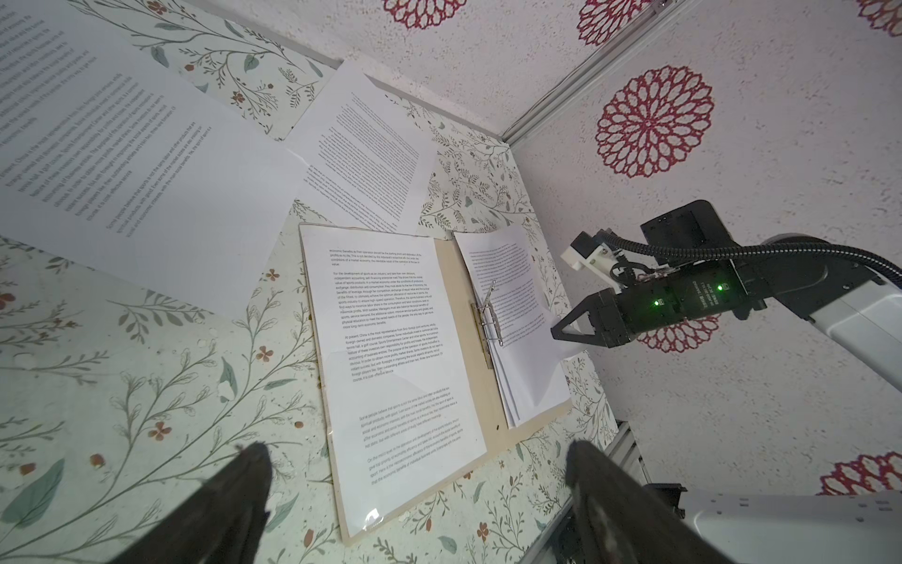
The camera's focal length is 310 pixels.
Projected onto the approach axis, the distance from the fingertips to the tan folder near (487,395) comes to 280 mm.
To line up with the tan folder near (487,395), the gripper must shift right.
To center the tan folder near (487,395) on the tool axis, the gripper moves 96 mm right and 263 mm down.
